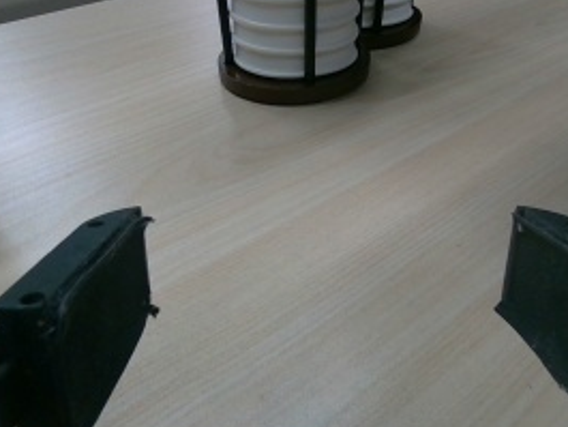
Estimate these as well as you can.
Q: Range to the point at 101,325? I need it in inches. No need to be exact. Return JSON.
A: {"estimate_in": 3}
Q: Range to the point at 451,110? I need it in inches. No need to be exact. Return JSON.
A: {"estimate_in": 11}
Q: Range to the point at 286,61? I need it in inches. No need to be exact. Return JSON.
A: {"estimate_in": 11}
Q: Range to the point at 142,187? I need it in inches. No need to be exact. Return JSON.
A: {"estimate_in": 9}
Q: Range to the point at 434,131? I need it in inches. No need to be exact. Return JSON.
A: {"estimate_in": 10}
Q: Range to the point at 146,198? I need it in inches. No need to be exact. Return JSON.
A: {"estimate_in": 9}
